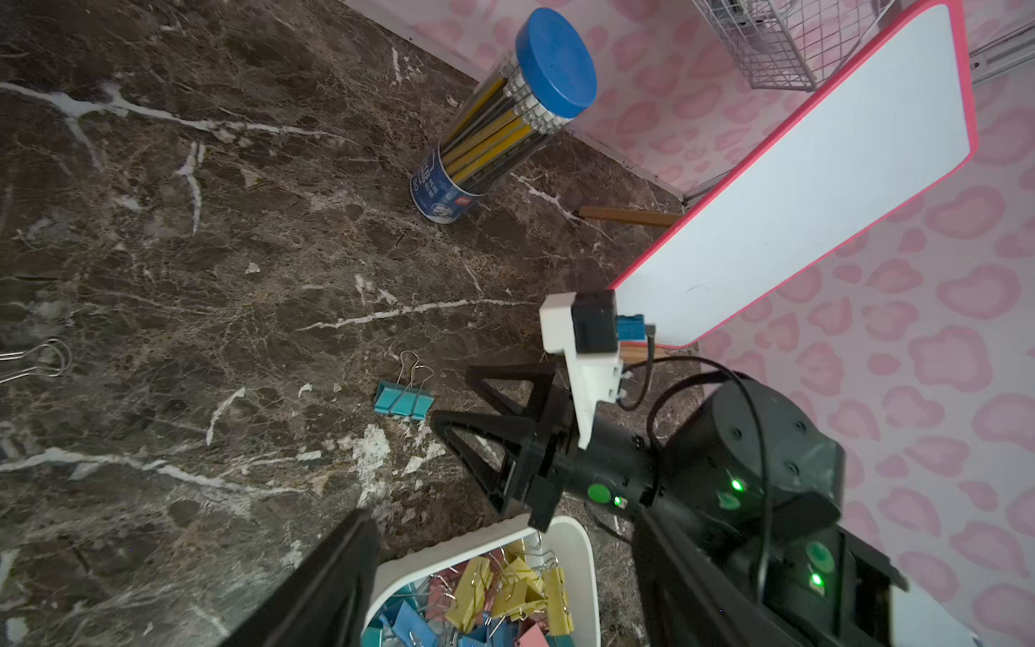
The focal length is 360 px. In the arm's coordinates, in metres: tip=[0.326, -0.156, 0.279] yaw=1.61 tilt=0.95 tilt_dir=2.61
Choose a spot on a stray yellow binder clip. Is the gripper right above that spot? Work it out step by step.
Stray yellow binder clip: pixel (465, 610)
Spot straight below the gripper: (312, 468)
Error right in the picture ≈ 0.124 m
Error up in the picture ≈ -0.110 m
Picture right, in the arm's axes = (cos(yaw), sin(yaw)) = (cos(1.61), sin(1.61)) = (-0.039, 0.999)
Picture up, in the arm's axes = (-sin(yaw), cos(yaw)) = (-0.999, -0.039)
Move = error right * picture right + error up * picture up = 0.124 * (-0.039, 0.999) + (-0.110) * (-0.999, -0.039) = (0.105, 0.128) m
Target = tip + move = (0.326, -0.156) + (0.105, 0.128) = (0.431, -0.028) m
Length of the move = sqrt(0.105^2 + 0.128^2) = 0.166 m
Lined up (within 0.02 m)? 0.166 >= 0.02, so no
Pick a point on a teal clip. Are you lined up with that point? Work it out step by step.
Teal clip: pixel (400, 400)
Spot straight below the gripper: (312, 468)
Error right in the picture ≈ 0.068 m
Error up in the picture ≈ 0.054 m
Picture right, in the arm's axes = (cos(yaw), sin(yaw)) = (cos(1.61), sin(1.61)) = (-0.039, 0.999)
Picture up, in the arm's axes = (-sin(yaw), cos(yaw)) = (-0.999, -0.039)
Move = error right * picture right + error up * picture up = 0.068 * (-0.039, 0.999) + 0.054 * (-0.999, -0.039) = (-0.057, 0.066) m
Target = tip + move = (0.326, -0.156) + (-0.057, 0.066) = (0.269, -0.090) m
Length of the move = sqrt((-0.057)^2 + 0.066^2) = 0.087 m
Lined up (within 0.02 m)? 0.087 >= 0.02, so no
